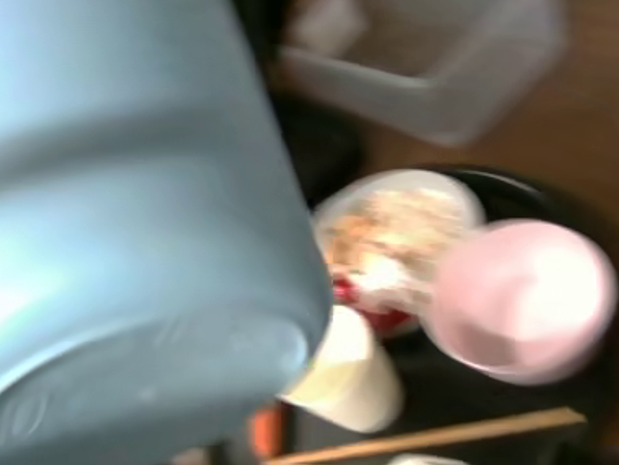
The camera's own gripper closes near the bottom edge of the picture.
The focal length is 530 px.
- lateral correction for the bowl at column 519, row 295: Right.
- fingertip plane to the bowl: 29 cm.
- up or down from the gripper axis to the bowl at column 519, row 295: Down.
